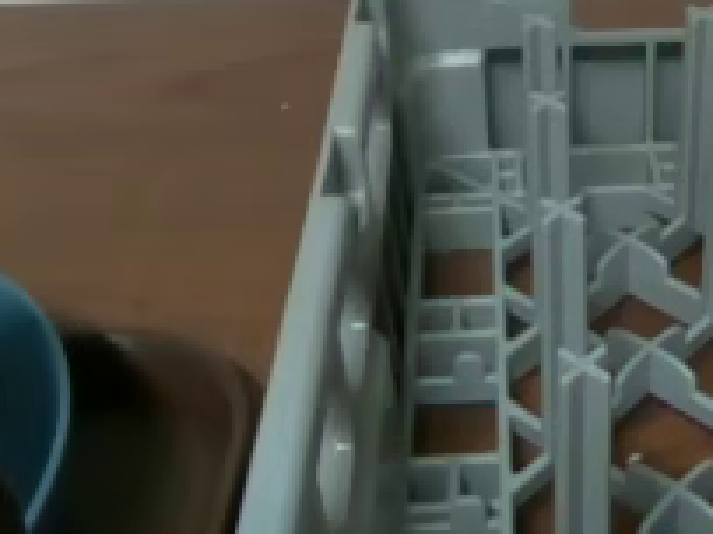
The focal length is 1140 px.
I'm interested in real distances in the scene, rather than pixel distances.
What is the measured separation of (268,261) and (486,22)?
0.116 metres

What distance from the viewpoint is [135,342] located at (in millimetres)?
387

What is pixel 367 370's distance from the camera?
263mm

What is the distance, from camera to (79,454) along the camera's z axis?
1.159ft

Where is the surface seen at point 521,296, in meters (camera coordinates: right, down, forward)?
(0.053, 0.009, 0.361)

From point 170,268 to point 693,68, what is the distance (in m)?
0.200

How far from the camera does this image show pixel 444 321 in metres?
0.360

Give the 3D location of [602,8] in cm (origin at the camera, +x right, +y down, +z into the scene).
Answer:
(12.7, -13.3, 57.0)

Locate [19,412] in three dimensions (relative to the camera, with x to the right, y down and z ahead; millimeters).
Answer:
(-85, 36, 321)

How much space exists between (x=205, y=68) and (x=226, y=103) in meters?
0.040

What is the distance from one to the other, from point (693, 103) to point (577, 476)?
185 millimetres

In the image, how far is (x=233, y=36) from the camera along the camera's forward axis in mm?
582

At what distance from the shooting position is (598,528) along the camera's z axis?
0.251 m

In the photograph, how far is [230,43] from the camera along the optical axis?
1.886ft

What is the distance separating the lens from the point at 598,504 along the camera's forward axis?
0.813 feet

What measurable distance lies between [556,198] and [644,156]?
5.3 centimetres

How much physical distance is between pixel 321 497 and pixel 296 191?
0.837 ft

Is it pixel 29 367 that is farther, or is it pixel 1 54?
pixel 1 54

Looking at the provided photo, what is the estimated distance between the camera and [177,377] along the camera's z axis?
1.221ft
